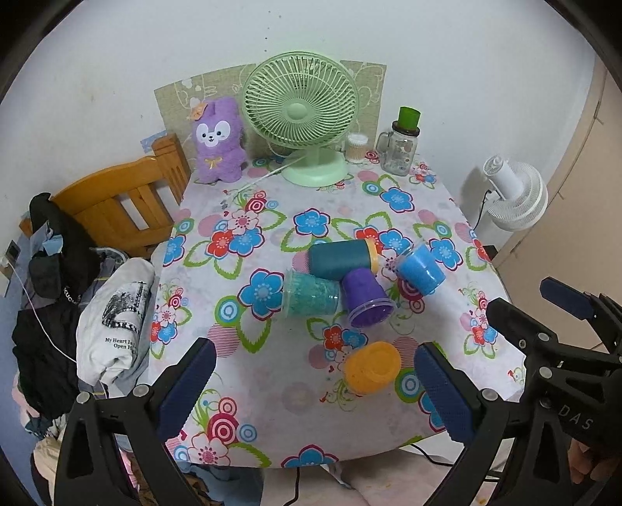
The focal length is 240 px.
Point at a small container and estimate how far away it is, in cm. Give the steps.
Pixel: (307, 296)
Edge pixels: (283, 292), (339, 297)
Apparent size = √((339 − 283)² + (297 − 292)²) = 56 px
Real size ≈ 8.1 cm
Distance from the camera = focal length × real size / apparent size = 240 × 8.1 / 56 = 34.7 cm
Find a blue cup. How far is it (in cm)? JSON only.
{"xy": [418, 267], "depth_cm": 36.5}
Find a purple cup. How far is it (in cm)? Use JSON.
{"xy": [368, 304], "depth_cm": 30.9}
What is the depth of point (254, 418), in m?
0.290
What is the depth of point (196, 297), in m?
0.392
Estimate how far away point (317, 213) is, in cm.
50.1
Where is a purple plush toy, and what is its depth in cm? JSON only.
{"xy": [217, 130], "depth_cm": 46.5}
